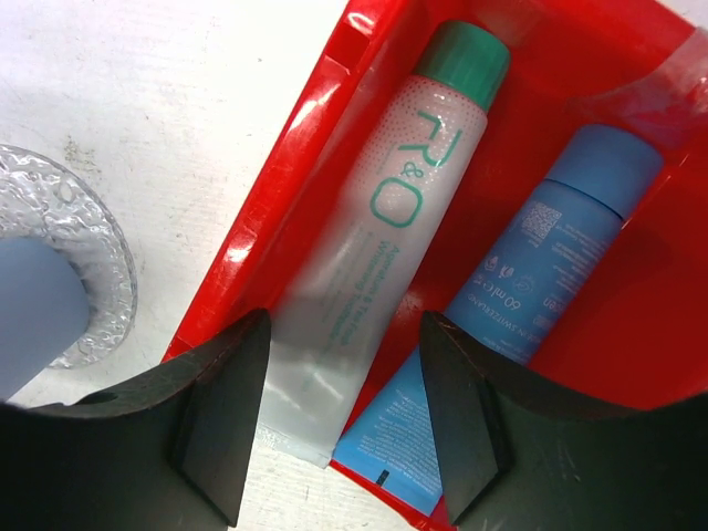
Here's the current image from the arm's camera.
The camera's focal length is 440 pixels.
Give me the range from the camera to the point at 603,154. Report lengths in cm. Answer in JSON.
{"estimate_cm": 13.3}

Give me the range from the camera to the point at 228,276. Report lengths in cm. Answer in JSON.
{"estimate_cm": 11.2}

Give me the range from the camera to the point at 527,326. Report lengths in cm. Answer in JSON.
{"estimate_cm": 14.2}

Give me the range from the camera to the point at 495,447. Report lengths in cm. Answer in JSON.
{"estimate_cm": 7.3}

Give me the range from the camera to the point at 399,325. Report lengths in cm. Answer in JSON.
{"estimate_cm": 19.2}

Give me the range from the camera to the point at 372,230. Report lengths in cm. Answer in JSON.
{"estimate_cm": 13.9}

